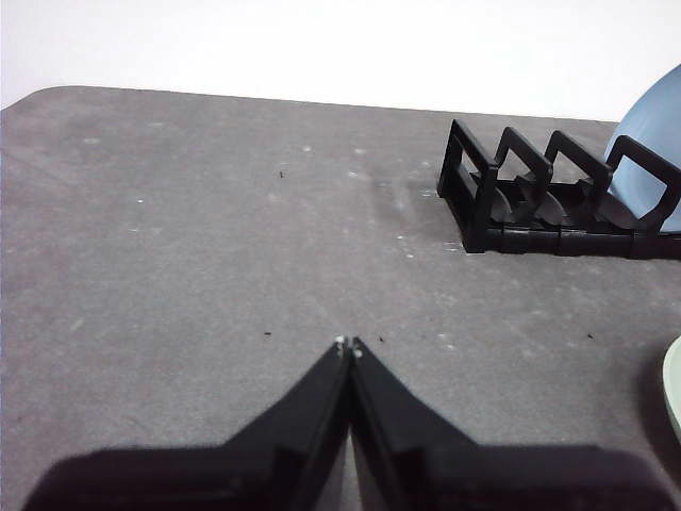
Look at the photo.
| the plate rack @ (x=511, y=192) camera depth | 479 mm. |
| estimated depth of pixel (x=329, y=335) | 308 mm. |
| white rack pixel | Can't see any white rack. |
